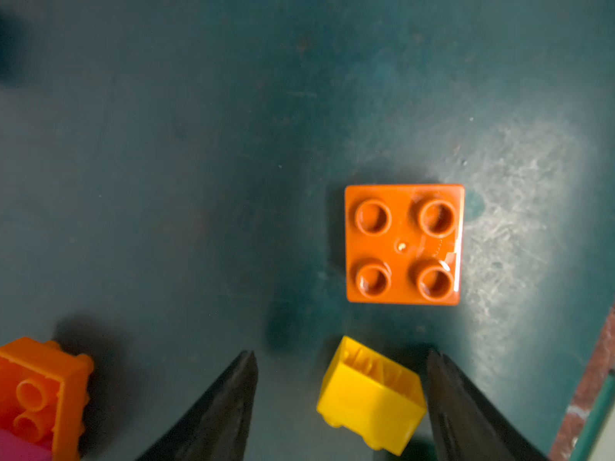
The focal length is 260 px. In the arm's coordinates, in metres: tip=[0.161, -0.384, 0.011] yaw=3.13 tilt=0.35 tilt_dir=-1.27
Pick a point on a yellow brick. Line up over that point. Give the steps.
Yellow brick: pixel (371, 398)
Spot straight below the gripper: (344, 369)
Offset right in the image ≈ 0.011 m
Offset up in the image ≈ 0.002 m
Image right, in the arm's axes = (cos(yaw), sin(yaw)) = (cos(3.13), sin(3.13)) = (-1.000, 0.012)
Image up, in the arm's axes = (-sin(yaw), cos(yaw)) = (-0.012, -1.000)
Move = offset right × image right + offset up × image up = 0.011 × (-1.000, 0.012) + 0.002 × (-0.012, -1.000) = (-0.011, -0.002) m
Goal = tip + move = (0.161, -0.384) + (-0.011, -0.002) = (0.150, -0.386) m
Length of the move = √((-0.011)² + (-0.002)²) = 0.011 m
Lined up before moving (within 0.02 m)? 0.011 < 0.02, so yes
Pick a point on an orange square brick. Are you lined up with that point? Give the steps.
Orange square brick: pixel (404, 244)
Spot straight below the gripper: (344, 369)
Offset right in the image ≈ 0.019 m
Offset up in the image ≈ 0.048 m
Image right, in the arm's axes = (cos(yaw), sin(yaw)) = (cos(3.13), sin(3.13)) = (-1.000, 0.012)
Image up, in the arm's axes = (-sin(yaw), cos(yaw)) = (-0.012, -1.000)
Move = offset right × image right + offset up × image up = 0.019 × (-1.000, 0.012) + 0.048 × (-0.012, -1.000) = (-0.020, -0.048) m
Goal = tip + move = (0.161, -0.384) + (-0.020, -0.048) = (0.141, -0.432) m
Length of the move = √((-0.020)² + (-0.048)²) = 0.052 m
Lined up (within 0.02 m)? 0.052 ≥ 0.02, so no
